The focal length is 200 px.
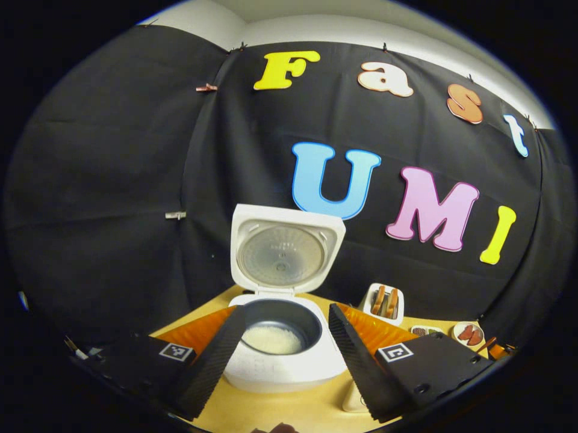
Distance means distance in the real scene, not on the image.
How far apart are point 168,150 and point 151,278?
65.7cm

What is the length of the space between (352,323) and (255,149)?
29.85 inches

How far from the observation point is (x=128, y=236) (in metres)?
0.58

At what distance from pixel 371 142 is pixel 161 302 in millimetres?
1243

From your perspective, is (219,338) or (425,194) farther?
(425,194)

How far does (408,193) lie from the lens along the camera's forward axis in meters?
0.58

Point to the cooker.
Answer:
(283, 337)

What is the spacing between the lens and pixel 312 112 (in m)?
0.65

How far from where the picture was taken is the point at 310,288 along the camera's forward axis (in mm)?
475

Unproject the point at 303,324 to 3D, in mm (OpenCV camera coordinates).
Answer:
(37, 296, 397)

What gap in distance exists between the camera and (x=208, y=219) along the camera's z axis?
0.82 m

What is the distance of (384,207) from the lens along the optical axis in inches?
24.77

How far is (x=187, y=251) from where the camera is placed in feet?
2.71

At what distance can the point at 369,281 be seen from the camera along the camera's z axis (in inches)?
26.46

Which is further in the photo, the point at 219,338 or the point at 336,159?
the point at 336,159

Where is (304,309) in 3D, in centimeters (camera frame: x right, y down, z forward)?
(3.8, 25.2, 41.1)

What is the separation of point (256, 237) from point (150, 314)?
2.791 ft

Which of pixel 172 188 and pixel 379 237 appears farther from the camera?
pixel 172 188
